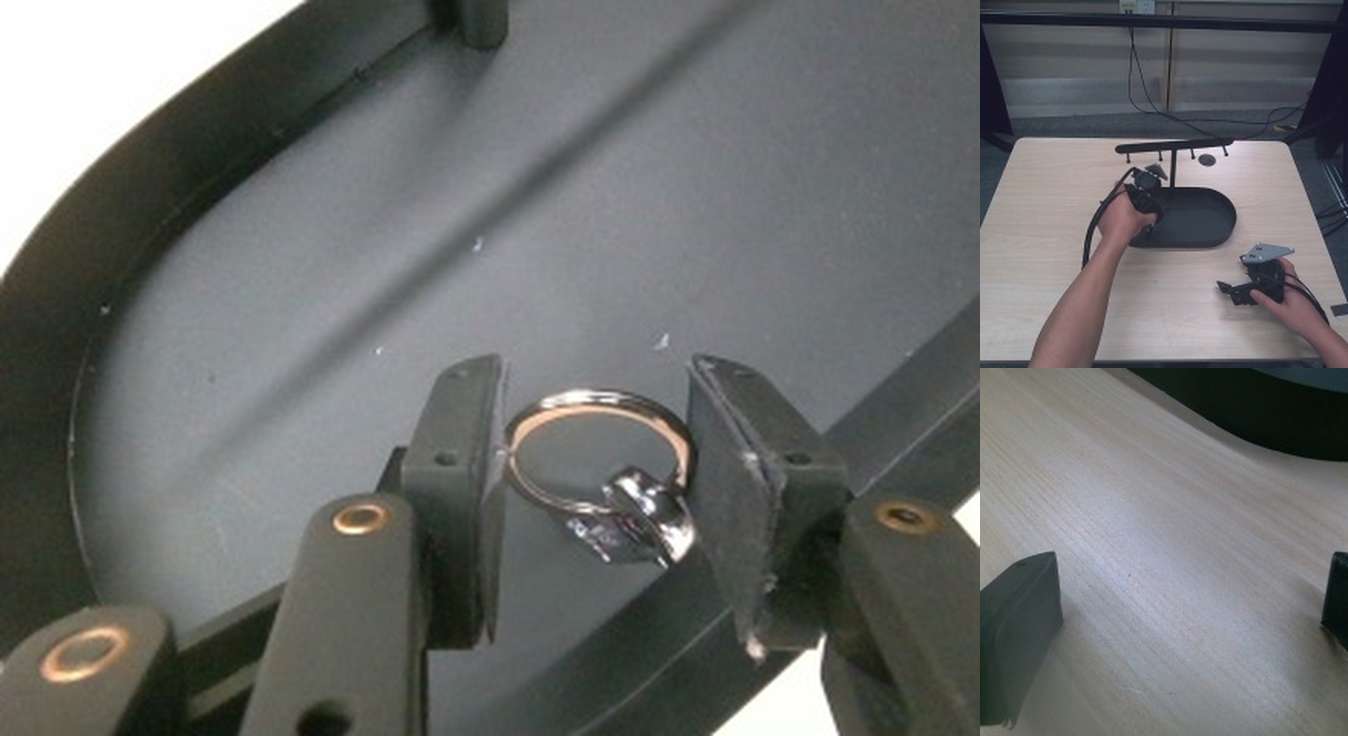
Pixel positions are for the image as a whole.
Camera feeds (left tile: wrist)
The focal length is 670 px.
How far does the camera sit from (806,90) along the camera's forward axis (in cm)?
16.0

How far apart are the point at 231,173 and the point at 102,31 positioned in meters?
0.047

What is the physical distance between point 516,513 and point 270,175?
0.096 metres

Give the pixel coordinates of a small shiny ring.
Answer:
[595,448]

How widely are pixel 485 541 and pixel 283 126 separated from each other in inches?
4.68

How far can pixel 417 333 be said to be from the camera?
15.4cm

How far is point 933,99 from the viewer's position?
0.159 metres

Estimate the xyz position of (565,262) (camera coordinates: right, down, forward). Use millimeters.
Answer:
(18, -25, 156)

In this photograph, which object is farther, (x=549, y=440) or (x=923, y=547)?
(x=549, y=440)

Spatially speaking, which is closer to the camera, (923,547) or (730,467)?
(923,547)

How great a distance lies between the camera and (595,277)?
0.155m

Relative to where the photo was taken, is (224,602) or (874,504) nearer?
(874,504)

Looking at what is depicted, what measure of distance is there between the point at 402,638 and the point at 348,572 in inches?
0.44

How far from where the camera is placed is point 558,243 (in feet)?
0.512

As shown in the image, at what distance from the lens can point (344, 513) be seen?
73 millimetres

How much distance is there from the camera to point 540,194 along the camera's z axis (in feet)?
0.516

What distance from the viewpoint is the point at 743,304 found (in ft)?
0.506

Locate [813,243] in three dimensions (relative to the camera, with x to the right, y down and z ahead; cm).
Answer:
(7.8, -3.0, 15.6)
